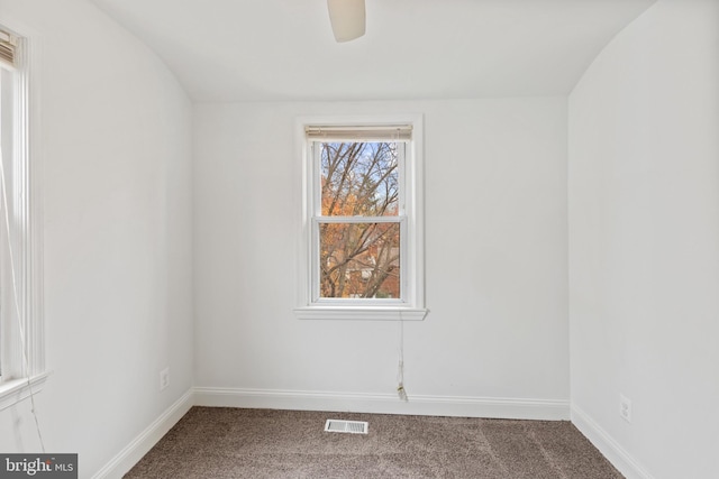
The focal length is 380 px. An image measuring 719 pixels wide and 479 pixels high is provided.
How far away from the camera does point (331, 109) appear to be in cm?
257

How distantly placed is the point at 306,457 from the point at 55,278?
1.47 meters

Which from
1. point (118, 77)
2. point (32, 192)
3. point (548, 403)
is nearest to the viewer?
point (32, 192)

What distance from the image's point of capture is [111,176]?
1.83 metres

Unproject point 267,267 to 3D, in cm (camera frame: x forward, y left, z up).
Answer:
(260, 62, -19)

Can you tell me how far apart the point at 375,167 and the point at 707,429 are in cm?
211

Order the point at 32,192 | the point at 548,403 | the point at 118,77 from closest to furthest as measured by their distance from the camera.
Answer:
the point at 32,192 → the point at 118,77 → the point at 548,403

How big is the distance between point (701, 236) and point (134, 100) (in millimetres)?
2620

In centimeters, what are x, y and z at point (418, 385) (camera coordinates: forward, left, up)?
(252, -39, -97)

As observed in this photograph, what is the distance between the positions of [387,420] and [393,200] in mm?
1454

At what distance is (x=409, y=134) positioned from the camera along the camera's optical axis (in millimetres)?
2555

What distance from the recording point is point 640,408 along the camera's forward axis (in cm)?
177

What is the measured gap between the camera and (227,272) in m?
2.61

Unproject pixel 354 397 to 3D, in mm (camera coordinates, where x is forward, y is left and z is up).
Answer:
(2551, 34, -1060)

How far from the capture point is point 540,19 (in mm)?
1857

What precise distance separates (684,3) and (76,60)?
2.49 metres

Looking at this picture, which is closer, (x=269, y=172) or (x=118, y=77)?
(x=118, y=77)

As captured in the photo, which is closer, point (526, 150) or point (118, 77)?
point (118, 77)

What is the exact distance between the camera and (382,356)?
2.55 metres

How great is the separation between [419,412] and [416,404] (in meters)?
0.06

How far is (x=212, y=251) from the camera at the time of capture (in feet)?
8.57

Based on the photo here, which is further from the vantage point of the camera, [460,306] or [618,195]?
[460,306]

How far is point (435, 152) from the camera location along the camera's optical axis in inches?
98.6
